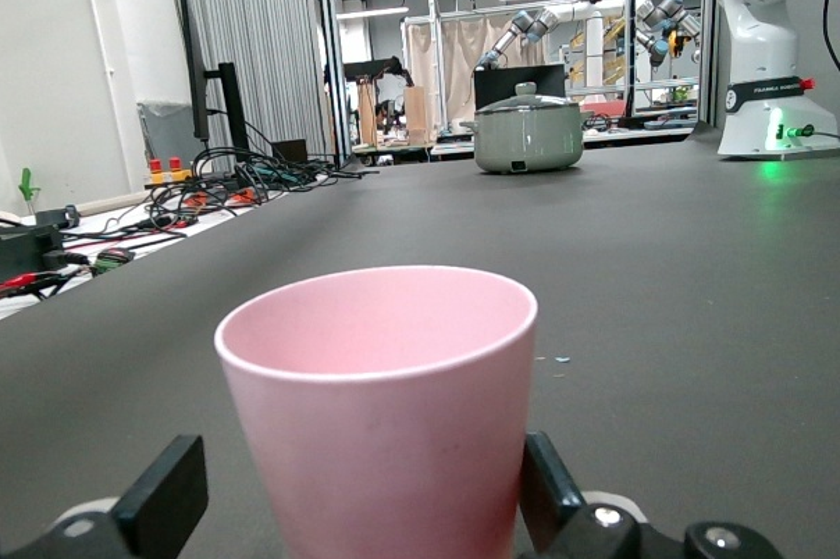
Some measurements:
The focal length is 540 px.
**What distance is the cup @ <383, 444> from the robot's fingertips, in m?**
0.070 m.

